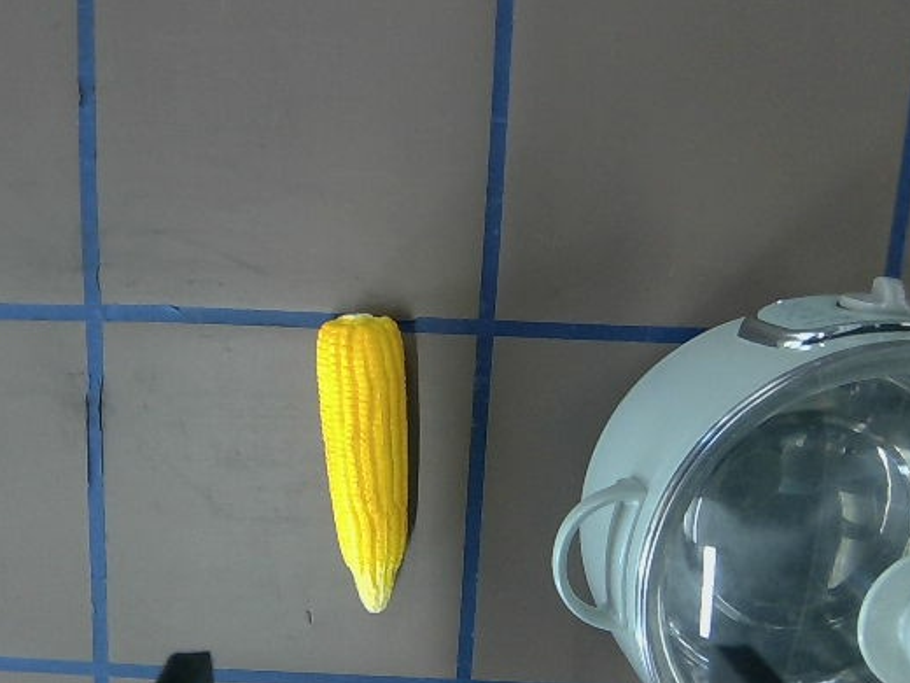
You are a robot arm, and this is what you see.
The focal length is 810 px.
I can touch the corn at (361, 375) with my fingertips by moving 2.9 cm to the left, 2.7 cm up and 29.6 cm forward.
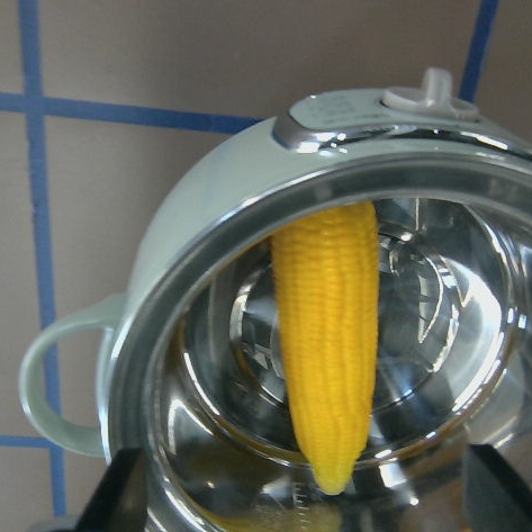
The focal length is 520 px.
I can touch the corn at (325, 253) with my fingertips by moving 1.6 cm to the right, 5.8 cm up and 7.0 cm forward.
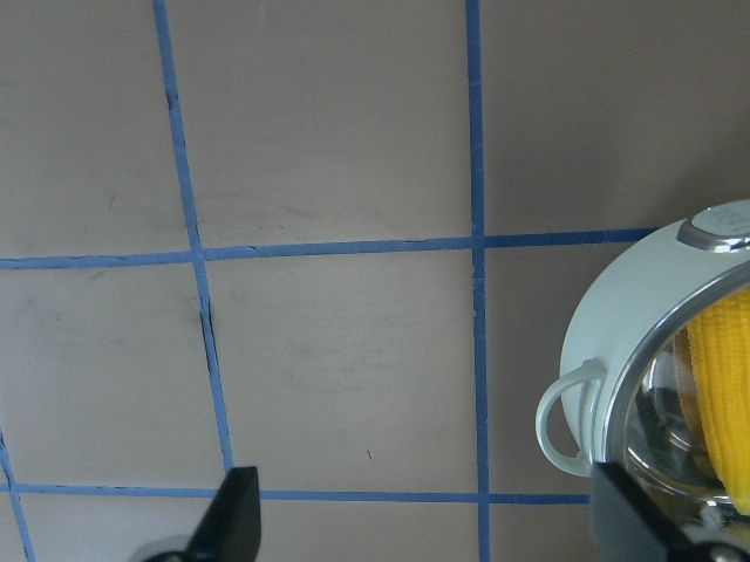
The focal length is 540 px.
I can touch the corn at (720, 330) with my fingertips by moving 20.4 cm to the right, 0.8 cm up and 18.3 cm forward.
